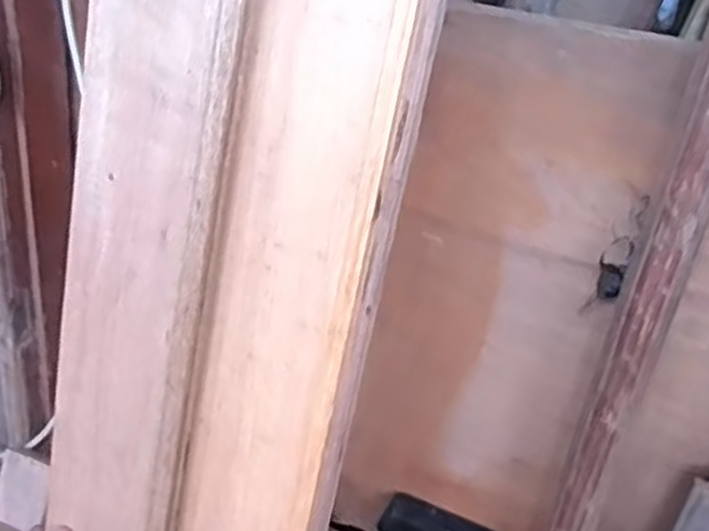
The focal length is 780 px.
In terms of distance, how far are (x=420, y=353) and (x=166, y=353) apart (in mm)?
451

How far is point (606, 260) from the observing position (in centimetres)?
72.4

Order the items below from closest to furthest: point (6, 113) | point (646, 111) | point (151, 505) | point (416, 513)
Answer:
point (151, 505)
point (646, 111)
point (6, 113)
point (416, 513)

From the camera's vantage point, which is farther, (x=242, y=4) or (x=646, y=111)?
(x=646, y=111)

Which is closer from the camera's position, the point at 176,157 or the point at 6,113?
the point at 176,157

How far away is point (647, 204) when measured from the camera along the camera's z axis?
66.4 centimetres

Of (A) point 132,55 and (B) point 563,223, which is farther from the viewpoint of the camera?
(B) point 563,223

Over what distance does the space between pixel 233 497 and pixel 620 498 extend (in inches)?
19.63

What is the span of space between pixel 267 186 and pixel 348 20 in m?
0.12

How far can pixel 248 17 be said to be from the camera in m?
0.49

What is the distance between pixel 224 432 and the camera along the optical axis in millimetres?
578

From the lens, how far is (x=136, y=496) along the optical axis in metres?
0.57

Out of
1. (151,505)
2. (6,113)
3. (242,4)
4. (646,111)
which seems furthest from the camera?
(6,113)

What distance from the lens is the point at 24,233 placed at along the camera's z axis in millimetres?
990

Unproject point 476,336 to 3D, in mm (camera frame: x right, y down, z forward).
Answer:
(137, 81, 890)

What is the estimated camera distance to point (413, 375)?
3.088 feet

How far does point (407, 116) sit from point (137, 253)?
201 mm

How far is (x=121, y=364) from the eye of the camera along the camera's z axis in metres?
0.55

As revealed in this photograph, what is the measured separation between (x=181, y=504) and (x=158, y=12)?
0.37m

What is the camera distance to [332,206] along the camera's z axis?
503mm

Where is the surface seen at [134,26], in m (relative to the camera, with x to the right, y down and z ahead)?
(-0.136, -0.147, 0.480)

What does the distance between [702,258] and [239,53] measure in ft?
1.60

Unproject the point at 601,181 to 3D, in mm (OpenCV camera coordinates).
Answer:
(235, -80, 762)
